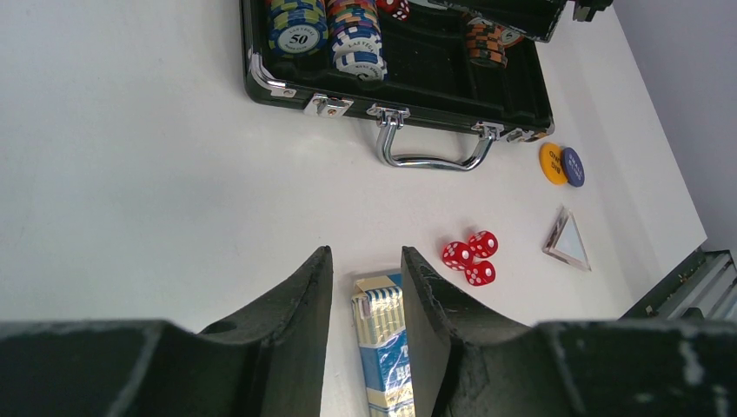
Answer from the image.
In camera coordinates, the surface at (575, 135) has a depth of 460 millimeters.
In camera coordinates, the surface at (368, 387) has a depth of 235 millimeters.
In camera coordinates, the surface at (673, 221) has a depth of 549 millimeters.
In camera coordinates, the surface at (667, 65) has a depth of 625 millimeters.
